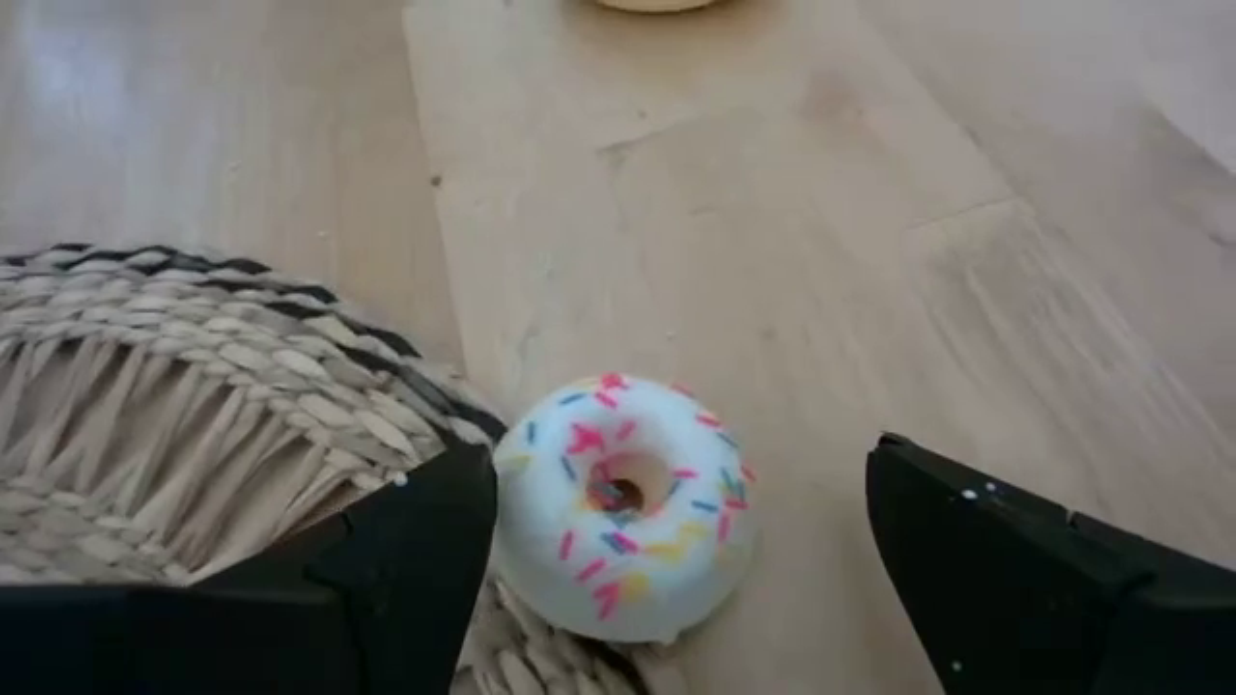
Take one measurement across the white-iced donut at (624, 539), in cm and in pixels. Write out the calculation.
Actual size ~ 4.5 cm
Opposite edges: (624, 375), (624, 639)
Apparent size = 639 - 375 = 264 px
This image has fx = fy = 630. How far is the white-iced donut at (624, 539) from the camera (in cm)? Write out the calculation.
Distance = focal length * actual size / apparent size = 630 * 4.5 / 264 = 10.7 cm
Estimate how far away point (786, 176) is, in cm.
16.3
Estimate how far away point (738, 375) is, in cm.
13.6
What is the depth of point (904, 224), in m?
0.152
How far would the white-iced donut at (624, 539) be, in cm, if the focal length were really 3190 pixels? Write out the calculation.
Distance = focal length * actual size / apparent size = 3190 * 4.5 / 264 = 54.4 cm
